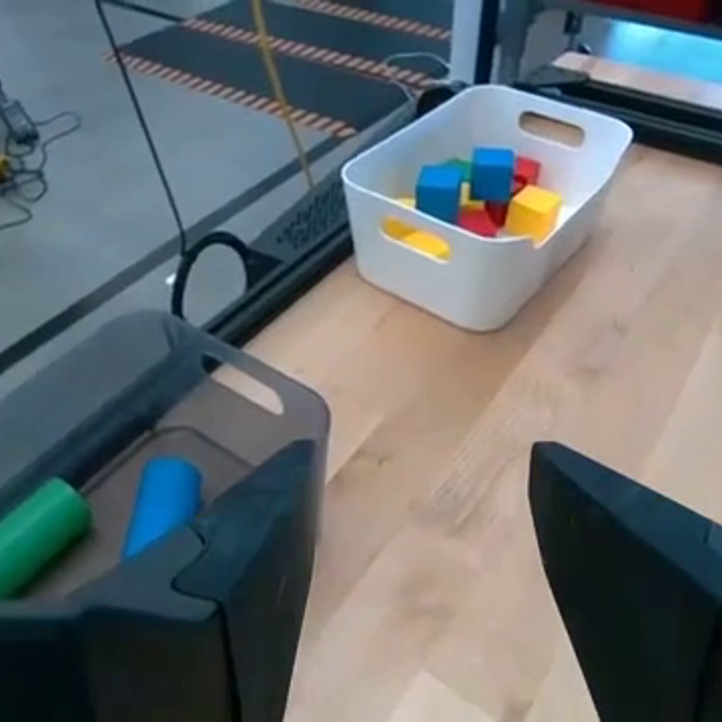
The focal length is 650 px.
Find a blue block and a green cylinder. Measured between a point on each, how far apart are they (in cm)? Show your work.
Blue block: pixel (492, 159), depth ≈ 47.3 cm
Green cylinder: pixel (39, 530), depth ≈ 30.8 cm
Offset across the image ≈ 33.9 cm
Depth offset = 47.3 - 30.8 = 16.5 cm
Distance = √(offset across the image² + depth offset²) = √(33.9² + 16.5²) = 37.7 cm
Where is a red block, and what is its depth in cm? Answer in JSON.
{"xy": [532, 179], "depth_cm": 52.2}
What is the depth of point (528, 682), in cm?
28.4
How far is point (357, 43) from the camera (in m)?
3.18
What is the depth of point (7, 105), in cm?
270.1
